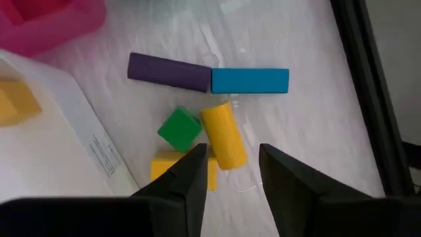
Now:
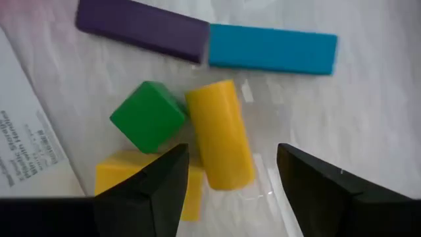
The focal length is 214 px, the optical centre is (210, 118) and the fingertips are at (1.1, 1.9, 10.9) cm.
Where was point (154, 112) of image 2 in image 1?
[184, 126]
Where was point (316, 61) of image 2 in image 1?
[277, 86]
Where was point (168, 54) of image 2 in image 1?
[186, 88]
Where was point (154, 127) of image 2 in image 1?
[184, 135]
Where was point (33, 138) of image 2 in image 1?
[107, 150]
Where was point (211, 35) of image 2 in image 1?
[213, 75]
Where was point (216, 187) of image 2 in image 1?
[224, 168]
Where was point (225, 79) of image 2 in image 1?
[224, 102]
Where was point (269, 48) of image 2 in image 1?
[248, 80]
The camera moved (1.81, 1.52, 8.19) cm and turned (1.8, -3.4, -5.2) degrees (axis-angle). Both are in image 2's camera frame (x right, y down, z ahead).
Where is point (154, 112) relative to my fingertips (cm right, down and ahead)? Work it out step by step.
Match in image 1: (184, 126)
Lens distortion: small
Without the rotation = (184, 126) rotated by (-1.8, 3.4, 5.2) degrees = (196, 131)
Shift in x = 196 − 154 = 42 px
Pixels from centre = 196 − 210 = -14 px
Depth = (focal length × move right − pixels from centre × move ahead) ÷ shift = (214 × 1.81 − (-14) × 8.19) ÷ 42 = (387.34 − (-114.66)) ÷ 42 = 502 ÷ 42 = 12.0 cm
Right of the camera = (x − centre x) × depth ÷ focal length = (154 − 210) × 12.0 ÷ 214 = -3.1 cm
Down from the camera = (y − centre y) × depth ÷ focal length = (112 − 118) × 12.0 ÷ 214 = -0.3 cm
Offset = (right, down, depth) − fingertips = (-3.1, -0.3, 12.0) − (1.1, 1.9, 10.9) = (-4.2, -2.2, 1.1) cm
Is that point where the fingertips would close? no
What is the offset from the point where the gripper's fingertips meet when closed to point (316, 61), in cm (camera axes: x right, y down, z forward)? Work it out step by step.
Match in image 1: (277, 86)
Lens distortion: small
Without the rotation = (277, 86) rotated by (-1.8, 3.4, 5.2) degrees = (293, 99)
Shift in y = 99 − 61 = 38 px
Pixels from centre = 99 − 118 = -19 px
Depth = (focal length × move down − pixels from centre × move ahead) ÷ shift = (214 × 1.52 − (-19) × 8.19) ÷ 38 = (325.28 − (-155.61)) ÷ 38 = 480.89 ÷ 38 = 12.7 cm
Right of the camera = (x − centre x) × depth ÷ focal length = (316 − 210) × 12.7 ÷ 214 = 6.3 cm
Down from the camera = (y − centre y) × depth ÷ focal length = (61 − 118) × 12.7 ÷ 214 = -3.4 cm
Offset = (right, down, depth) − fingertips = (6.3, -3.4, 12.7) − (1.1, 1.9, 10.9) = (5.2, -5.3, 1.8) cm
Is that point where the fingertips would close? no
